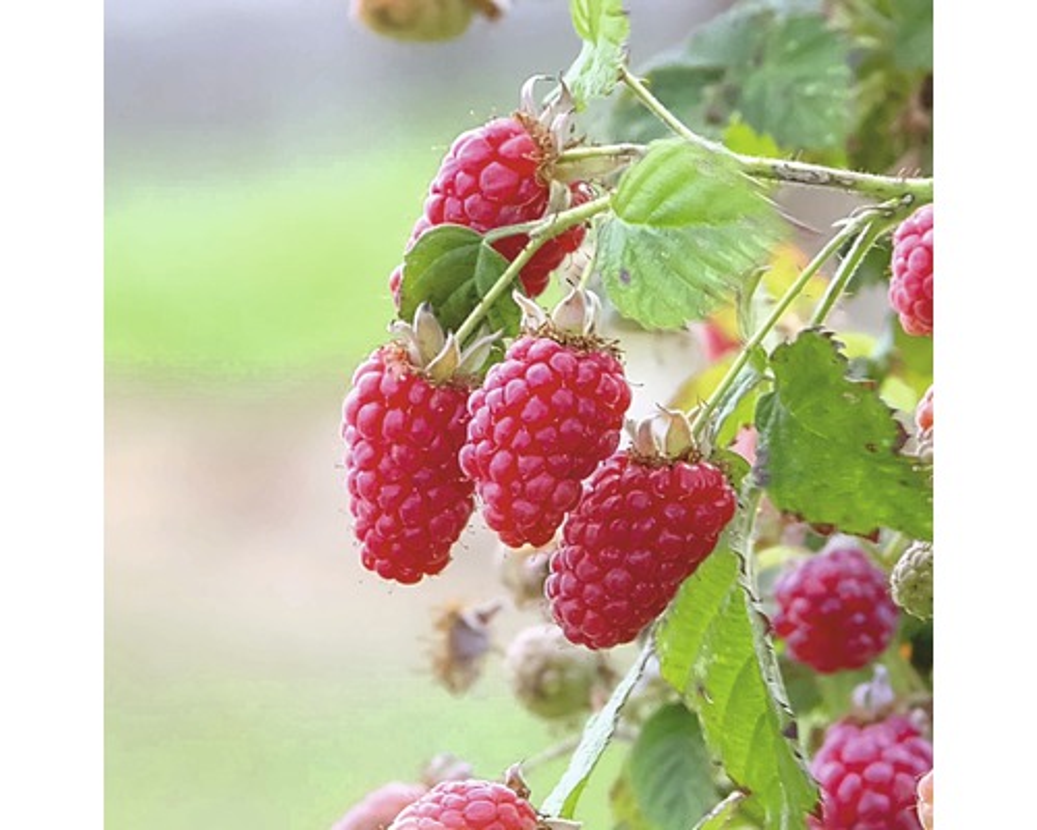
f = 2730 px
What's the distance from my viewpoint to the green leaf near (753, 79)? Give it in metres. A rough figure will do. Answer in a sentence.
The green leaf near (753, 79) has a depth from the camera of 0.54 m.
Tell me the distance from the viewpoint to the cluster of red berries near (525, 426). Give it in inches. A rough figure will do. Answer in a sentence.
The camera sees the cluster of red berries near (525, 426) at a depth of 15 in.
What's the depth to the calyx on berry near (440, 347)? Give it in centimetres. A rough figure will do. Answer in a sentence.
In this image, the depth of the calyx on berry near (440, 347) is roughly 41 cm.
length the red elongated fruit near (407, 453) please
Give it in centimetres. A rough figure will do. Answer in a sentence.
The real-world length of the red elongated fruit near (407, 453) comes to approximately 4 cm.
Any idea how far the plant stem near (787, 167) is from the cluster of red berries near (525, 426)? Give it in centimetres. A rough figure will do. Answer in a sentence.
The vector from the plant stem near (787, 167) to the cluster of red berries near (525, 426) has a length of 5 cm.
